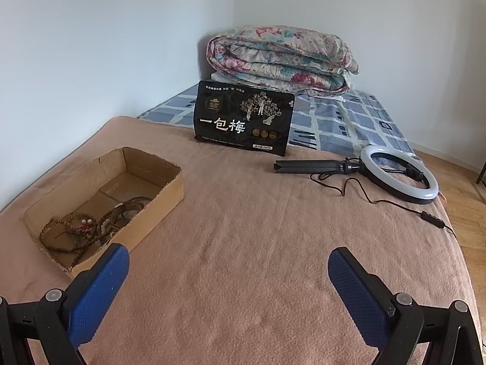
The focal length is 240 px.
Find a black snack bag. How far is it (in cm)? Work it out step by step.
Pixel: (236, 115)
Endpoints: (194, 108), (290, 125)
Span in the image = √((290 - 194)² + (125 - 108)²) = 97 px
True span ≈ 23.5 cm
Distance = focal length × true span / span in the image = 240 × 23.5 / 97 = 58.1 cm
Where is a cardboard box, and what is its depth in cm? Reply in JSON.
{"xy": [127, 172], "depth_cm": 48.6}
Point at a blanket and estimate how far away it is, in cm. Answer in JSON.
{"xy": [286, 59], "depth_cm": 103.4}
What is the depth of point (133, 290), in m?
0.281
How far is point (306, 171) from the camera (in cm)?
51.1
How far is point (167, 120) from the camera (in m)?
0.764
